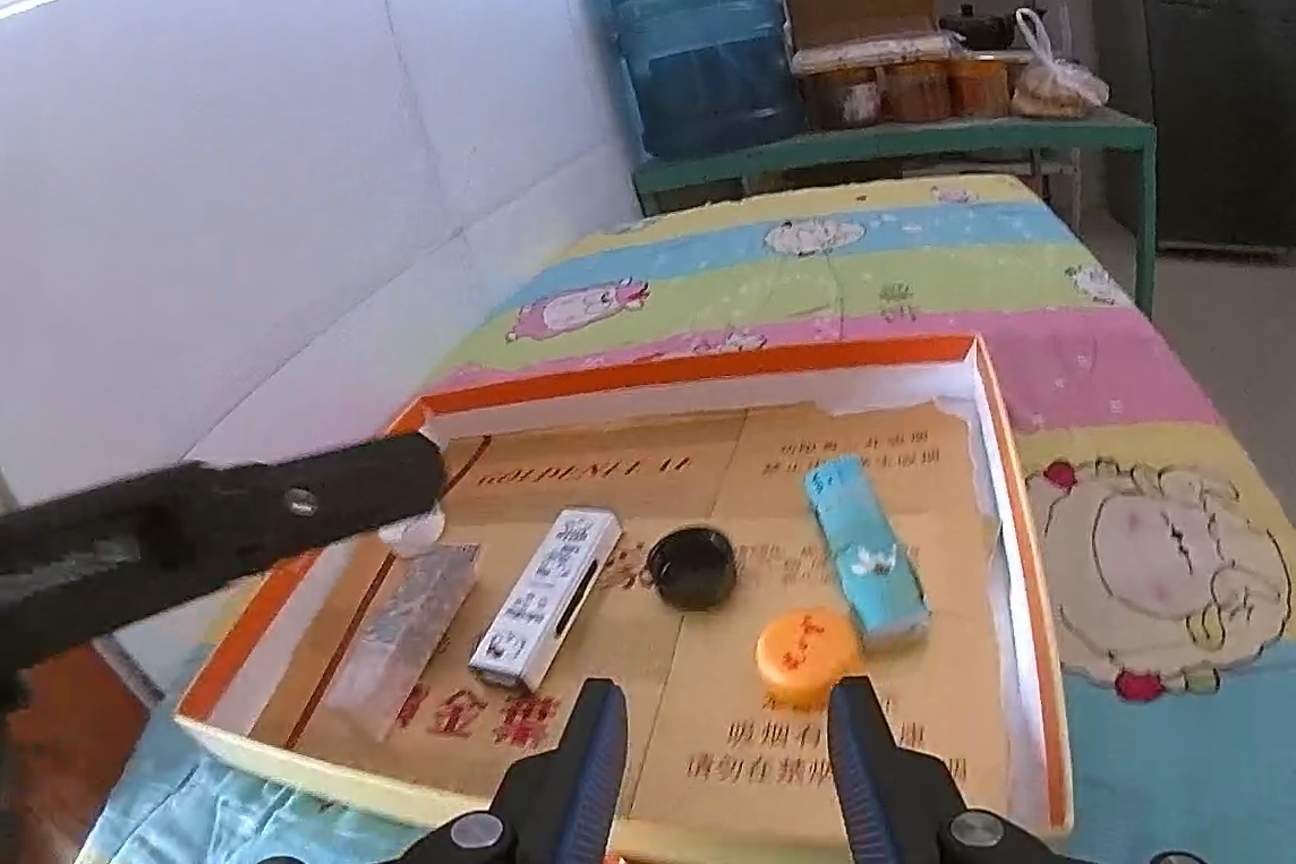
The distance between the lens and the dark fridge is 139.8 centimeters.
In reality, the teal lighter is 2.3 centimeters wide.
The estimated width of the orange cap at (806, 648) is 3.0 centimeters.
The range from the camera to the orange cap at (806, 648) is 20.0 centimeters.
